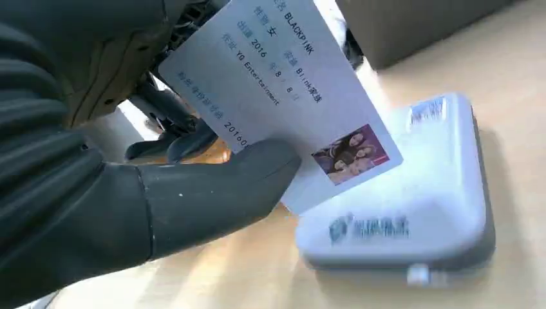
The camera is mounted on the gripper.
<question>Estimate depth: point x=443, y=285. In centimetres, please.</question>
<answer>It's roughly 12.0 cm from the lens.</answer>
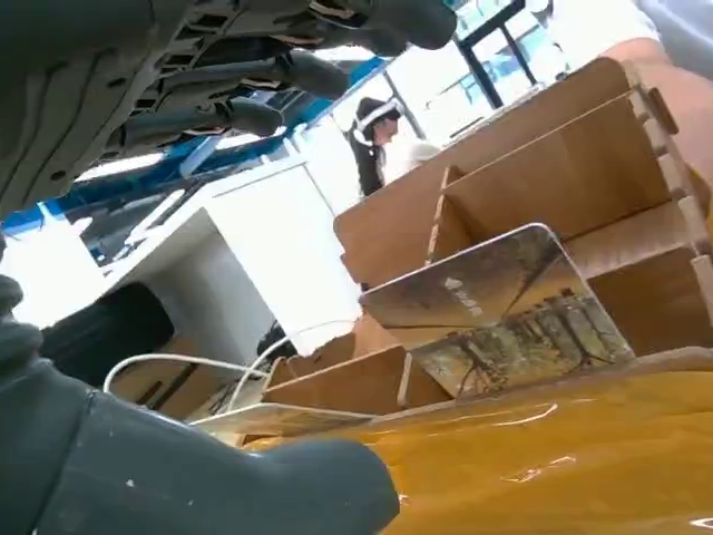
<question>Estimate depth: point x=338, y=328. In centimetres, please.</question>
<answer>It's roughly 58.7 cm from the lens.</answer>
